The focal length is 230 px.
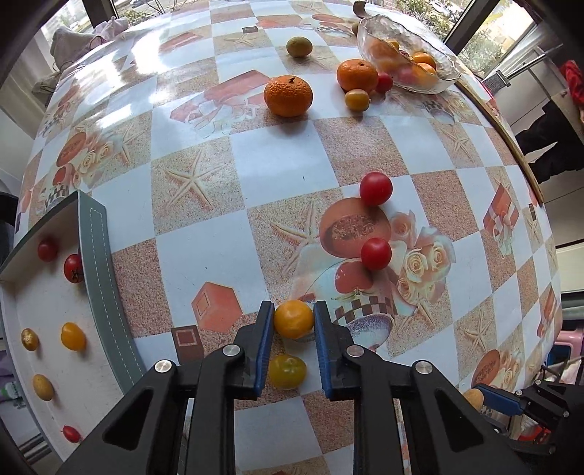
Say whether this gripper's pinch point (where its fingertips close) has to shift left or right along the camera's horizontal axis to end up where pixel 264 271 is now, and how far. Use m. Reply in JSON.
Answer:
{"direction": "left", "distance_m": 0.018}

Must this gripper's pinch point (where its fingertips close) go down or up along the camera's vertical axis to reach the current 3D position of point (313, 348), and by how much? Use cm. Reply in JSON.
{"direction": "down", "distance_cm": 2.7}

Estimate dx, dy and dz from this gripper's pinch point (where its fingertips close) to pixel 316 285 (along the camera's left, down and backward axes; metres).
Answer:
(-0.014, -0.012, -0.008)

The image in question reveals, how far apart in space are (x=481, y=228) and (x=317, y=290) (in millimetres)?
177

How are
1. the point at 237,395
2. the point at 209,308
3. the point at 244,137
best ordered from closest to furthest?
1. the point at 237,395
2. the point at 209,308
3. the point at 244,137

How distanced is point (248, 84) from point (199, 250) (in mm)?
153

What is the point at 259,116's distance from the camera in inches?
6.12

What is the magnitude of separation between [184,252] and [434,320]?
187 mm

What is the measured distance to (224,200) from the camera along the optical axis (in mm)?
141

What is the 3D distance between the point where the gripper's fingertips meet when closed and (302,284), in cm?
1.6

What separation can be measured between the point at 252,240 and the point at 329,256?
50 millimetres

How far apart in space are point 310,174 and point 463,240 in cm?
14.4

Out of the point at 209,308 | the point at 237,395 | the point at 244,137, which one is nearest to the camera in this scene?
the point at 237,395

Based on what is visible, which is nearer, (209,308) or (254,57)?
(209,308)

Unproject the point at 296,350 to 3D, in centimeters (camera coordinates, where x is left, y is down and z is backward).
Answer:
(-0.2, 6.3, -13.1)

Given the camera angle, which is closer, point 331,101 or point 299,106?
point 299,106

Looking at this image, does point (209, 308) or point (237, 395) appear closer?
point (237, 395)

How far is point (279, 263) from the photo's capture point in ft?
0.45

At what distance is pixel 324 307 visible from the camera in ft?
0.37

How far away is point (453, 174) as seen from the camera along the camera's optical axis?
16.9cm

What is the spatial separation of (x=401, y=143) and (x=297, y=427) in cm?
24.0

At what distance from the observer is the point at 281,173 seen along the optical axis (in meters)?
0.15

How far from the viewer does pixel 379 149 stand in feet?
0.53

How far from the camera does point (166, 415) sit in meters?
0.04

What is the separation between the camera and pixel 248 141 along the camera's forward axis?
15.0cm

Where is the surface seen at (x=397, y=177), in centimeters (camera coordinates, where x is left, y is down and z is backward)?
(-8.2, -5.7, -15.9)

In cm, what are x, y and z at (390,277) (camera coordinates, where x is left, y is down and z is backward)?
(-6.6, 1.9, -14.4)
